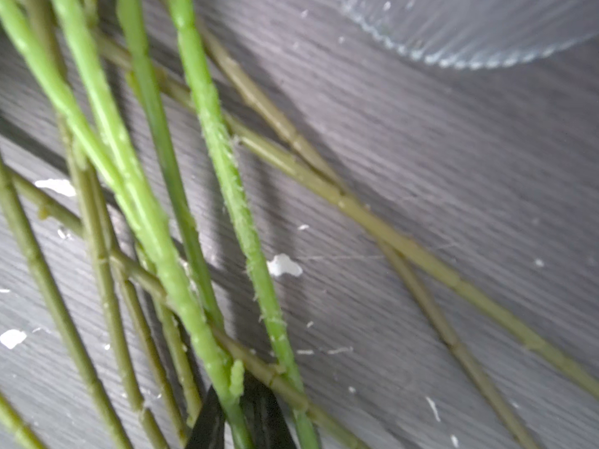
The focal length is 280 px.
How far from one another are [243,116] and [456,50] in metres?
0.053

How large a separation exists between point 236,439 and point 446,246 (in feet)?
0.258

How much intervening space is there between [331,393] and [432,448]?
0.038 meters

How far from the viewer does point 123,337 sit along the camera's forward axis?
3.17 inches

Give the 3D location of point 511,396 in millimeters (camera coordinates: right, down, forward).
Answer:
(63, 49, 99)

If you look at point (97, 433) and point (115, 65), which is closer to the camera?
point (115, 65)

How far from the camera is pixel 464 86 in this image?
0.261 ft

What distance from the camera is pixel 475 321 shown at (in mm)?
93

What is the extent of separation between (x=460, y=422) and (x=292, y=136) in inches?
3.92

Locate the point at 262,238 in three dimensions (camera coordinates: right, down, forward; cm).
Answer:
(-1.2, 0.4, 8.4)

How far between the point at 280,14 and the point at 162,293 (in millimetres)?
78

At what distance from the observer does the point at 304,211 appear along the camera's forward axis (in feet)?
0.273

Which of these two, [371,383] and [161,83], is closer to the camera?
[161,83]

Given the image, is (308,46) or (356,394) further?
(356,394)

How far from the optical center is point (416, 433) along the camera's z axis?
0.101 metres

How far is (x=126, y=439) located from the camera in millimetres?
82

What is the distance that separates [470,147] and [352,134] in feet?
0.097

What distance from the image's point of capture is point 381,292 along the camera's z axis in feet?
0.294

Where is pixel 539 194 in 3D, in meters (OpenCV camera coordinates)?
(0.059, -0.007, 0.086)

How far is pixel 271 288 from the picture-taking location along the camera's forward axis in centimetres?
7.6

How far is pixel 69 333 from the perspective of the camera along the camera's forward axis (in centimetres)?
6.7
